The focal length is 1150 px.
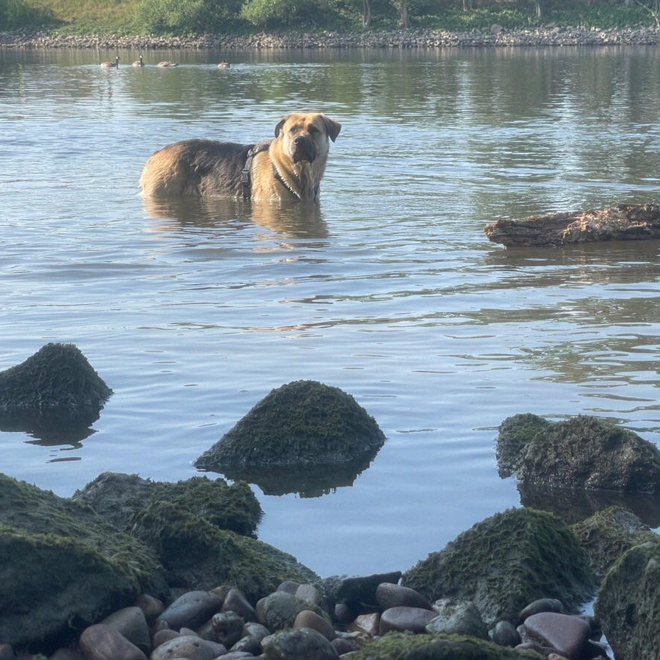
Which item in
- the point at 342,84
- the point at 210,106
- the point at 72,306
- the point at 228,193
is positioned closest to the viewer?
the point at 72,306

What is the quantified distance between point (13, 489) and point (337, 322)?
4608 mm

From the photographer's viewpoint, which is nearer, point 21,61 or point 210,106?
point 210,106

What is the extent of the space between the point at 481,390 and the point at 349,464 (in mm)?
1400

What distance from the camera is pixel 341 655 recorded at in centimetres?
389

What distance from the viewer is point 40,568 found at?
4.10 m

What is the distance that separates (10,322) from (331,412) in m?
3.89

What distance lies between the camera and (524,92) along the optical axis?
121 feet

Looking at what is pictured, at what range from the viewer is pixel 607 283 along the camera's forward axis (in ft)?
33.7

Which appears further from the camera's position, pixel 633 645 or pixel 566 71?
pixel 566 71

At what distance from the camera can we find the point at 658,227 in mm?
12210

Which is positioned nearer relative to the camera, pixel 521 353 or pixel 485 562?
pixel 485 562

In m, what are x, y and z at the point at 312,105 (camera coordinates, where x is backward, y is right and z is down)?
(-32.57, -0.49, -6.38)

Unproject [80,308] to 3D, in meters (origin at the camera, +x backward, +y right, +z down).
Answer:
(-9.70, -2.10, -0.18)

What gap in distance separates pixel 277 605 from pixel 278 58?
69.1 metres

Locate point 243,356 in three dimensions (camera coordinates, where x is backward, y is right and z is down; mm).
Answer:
(-7993, -603, 182)

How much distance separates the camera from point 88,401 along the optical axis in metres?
6.97

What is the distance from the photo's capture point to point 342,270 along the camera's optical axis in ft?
37.2

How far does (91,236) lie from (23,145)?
1075 cm

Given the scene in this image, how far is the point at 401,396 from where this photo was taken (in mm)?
7058

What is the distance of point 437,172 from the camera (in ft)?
60.5

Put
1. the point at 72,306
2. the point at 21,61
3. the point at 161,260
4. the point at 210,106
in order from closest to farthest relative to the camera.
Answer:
the point at 72,306 < the point at 161,260 < the point at 210,106 < the point at 21,61

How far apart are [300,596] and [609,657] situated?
1158mm
